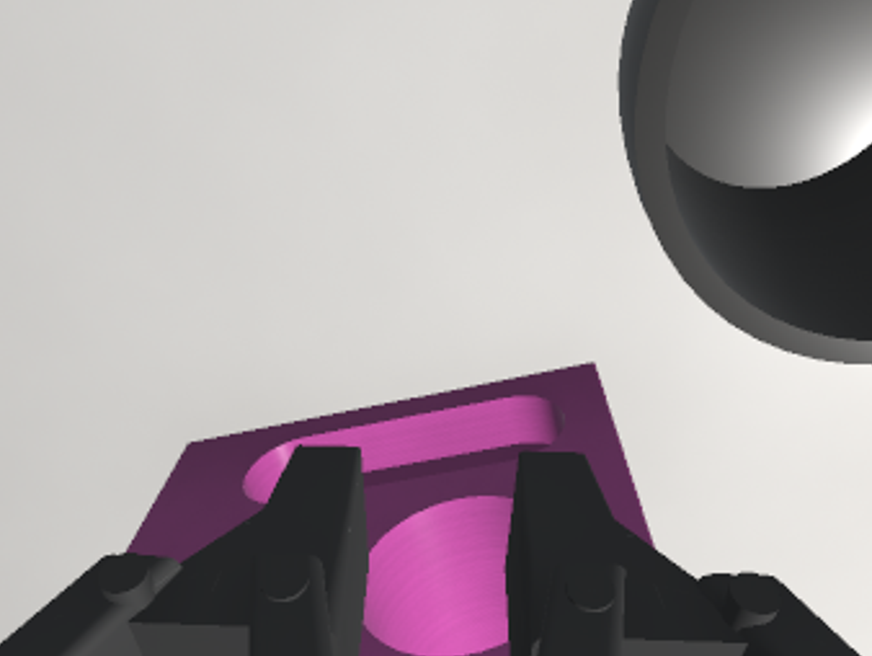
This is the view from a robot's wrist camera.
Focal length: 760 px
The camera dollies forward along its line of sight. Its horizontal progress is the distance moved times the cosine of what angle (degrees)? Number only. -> 65
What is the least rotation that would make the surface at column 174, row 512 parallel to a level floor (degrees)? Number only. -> 90
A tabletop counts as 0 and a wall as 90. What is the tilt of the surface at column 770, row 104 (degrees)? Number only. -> 0
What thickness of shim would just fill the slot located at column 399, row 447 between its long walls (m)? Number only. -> 0.031
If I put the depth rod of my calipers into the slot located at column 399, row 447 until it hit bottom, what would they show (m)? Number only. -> 0.016
